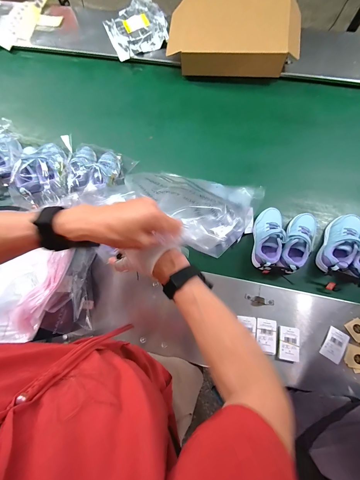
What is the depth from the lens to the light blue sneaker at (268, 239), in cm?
62.5
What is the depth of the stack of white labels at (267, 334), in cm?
56.8
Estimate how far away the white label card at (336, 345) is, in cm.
55.7
